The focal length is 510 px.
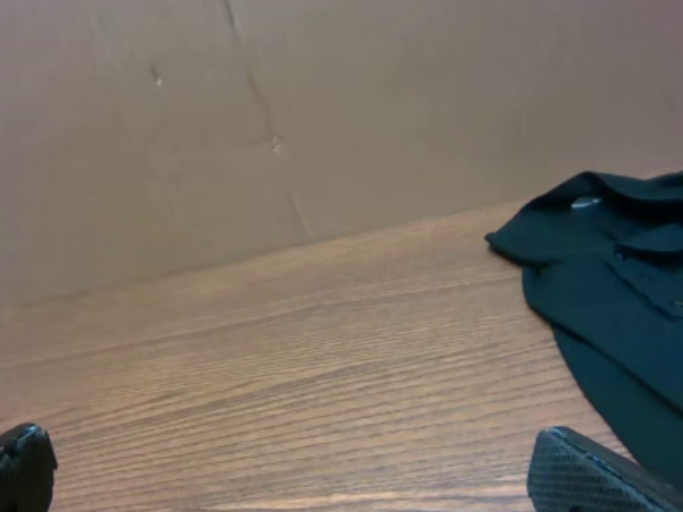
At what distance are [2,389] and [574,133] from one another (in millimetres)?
666

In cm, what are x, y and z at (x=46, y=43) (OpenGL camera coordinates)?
(-31.8, 23.0, -52.5)

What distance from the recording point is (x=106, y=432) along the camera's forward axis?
0.40 meters

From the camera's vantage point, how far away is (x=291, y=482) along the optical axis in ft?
1.05

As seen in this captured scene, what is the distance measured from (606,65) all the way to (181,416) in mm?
528

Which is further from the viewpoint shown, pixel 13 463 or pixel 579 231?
pixel 579 231

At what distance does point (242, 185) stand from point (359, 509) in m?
0.41

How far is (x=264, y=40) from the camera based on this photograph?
530mm

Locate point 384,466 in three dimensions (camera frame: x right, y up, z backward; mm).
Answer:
(26, -129, -315)

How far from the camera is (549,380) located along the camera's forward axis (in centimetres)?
35.2

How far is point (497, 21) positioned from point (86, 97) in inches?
17.47

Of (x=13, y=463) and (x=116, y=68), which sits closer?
(x=13, y=463)

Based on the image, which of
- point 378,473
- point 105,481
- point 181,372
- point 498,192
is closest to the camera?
point 378,473

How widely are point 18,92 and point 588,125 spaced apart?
631mm

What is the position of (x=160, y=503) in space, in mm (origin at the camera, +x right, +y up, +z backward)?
(-120, -164, -325)

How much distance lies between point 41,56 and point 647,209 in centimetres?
61.8

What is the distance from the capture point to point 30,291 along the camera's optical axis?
2.250ft

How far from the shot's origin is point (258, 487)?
32.1 cm

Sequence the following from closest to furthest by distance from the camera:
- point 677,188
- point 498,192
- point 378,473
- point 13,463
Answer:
point 13,463
point 378,473
point 677,188
point 498,192

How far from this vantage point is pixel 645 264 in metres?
0.40

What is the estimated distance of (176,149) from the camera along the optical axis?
584mm

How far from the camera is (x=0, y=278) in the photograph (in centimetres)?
67.6

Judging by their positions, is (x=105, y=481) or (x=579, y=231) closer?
(x=105, y=481)
